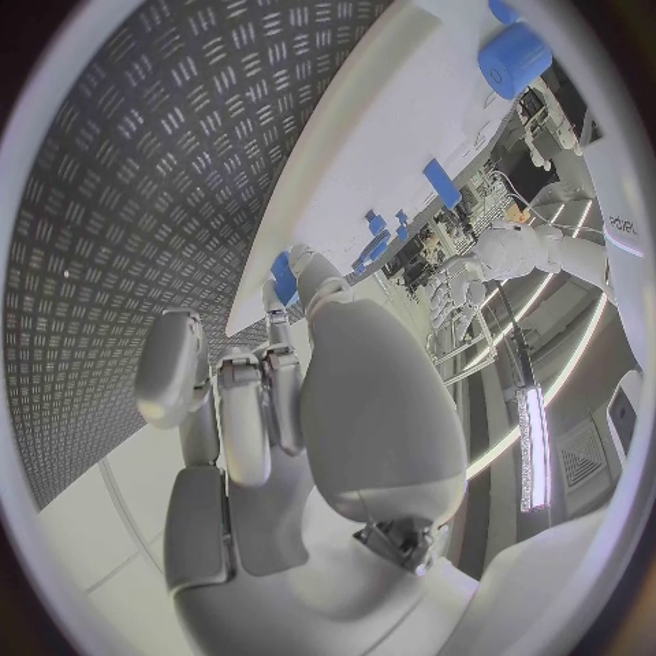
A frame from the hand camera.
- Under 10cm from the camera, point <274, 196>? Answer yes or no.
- Yes.
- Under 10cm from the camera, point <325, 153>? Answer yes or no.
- Yes.
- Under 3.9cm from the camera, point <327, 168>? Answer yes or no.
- No.
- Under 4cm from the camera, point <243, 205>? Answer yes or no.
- No.
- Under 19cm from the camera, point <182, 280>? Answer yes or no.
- Yes.
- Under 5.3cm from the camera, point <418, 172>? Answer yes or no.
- No.
